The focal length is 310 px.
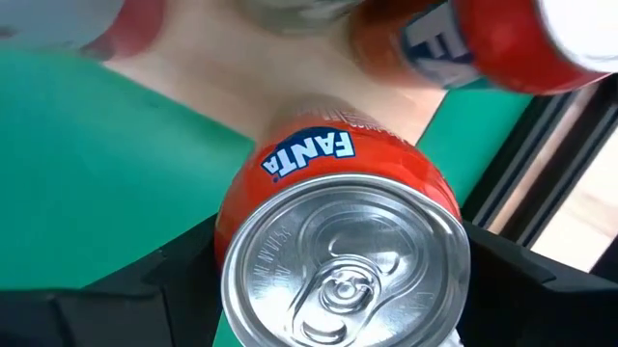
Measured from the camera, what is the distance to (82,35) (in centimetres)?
9.9

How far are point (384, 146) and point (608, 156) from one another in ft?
1.103

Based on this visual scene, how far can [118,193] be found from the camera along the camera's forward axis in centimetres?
23.1

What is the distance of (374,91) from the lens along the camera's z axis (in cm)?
19.4

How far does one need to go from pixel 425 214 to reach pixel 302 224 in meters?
0.028

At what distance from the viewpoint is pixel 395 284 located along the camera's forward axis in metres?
0.075

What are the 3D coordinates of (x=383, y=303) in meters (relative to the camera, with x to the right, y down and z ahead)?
(0.018, 0.032, 0.076)

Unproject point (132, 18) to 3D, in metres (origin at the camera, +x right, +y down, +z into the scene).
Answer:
(-0.069, -0.061, 0.123)

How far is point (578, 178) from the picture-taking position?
27.4 cm

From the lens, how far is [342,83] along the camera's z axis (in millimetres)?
189

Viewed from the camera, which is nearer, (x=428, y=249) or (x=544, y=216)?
(x=428, y=249)

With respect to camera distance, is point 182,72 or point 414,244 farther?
point 182,72

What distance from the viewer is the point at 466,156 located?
0.877ft

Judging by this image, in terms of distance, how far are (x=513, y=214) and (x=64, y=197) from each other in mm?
371

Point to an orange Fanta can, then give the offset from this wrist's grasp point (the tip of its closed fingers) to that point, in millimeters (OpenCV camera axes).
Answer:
[338,246], offset (-4, -2, -38)

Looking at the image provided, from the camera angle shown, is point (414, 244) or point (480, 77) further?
point (480, 77)

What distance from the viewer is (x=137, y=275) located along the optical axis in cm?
6.1
